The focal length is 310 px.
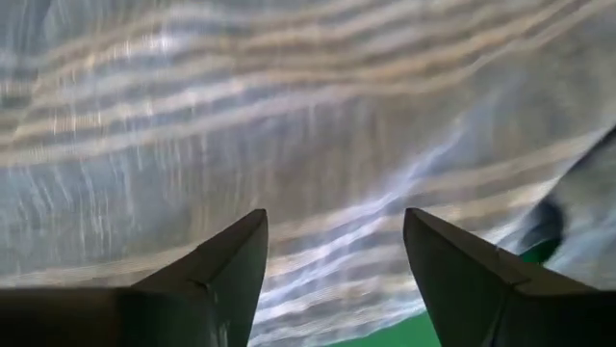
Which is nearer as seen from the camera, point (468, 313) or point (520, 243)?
point (468, 313)

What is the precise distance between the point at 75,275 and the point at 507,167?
0.824ft

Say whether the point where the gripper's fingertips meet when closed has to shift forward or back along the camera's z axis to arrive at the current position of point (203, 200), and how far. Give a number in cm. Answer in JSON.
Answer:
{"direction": "forward", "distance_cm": 6.9}

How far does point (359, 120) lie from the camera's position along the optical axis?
0.18 m

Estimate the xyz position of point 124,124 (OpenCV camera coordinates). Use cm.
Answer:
(-10.3, -2.8, 17.3)

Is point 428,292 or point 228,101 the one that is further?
point 228,101

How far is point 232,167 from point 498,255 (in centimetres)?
13.9

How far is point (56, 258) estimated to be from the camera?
0.17 m

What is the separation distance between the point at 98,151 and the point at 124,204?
32 mm

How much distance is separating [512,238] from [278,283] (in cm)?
13.6

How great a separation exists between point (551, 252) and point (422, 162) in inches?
3.72

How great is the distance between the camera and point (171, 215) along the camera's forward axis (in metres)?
0.18

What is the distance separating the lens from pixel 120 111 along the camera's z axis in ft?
0.57

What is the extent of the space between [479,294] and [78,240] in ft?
0.65

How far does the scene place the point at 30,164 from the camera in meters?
0.17

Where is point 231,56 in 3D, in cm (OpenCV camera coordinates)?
(-4.4, -6.7, 17.7)

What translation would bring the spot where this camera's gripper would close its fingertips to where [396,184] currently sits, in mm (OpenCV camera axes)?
(39, -13, 69)

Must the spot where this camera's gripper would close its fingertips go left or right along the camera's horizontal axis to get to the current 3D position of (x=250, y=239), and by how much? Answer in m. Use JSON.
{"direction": "left", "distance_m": 0.026}

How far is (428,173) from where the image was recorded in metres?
0.18

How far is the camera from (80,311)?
34 millimetres

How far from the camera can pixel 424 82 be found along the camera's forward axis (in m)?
0.18

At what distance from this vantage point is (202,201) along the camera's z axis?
0.584 feet

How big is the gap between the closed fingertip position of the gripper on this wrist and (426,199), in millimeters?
91

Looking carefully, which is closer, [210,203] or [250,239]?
[250,239]

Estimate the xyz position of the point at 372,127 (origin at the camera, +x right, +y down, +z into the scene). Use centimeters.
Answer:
(3.6, -2.7, 17.7)
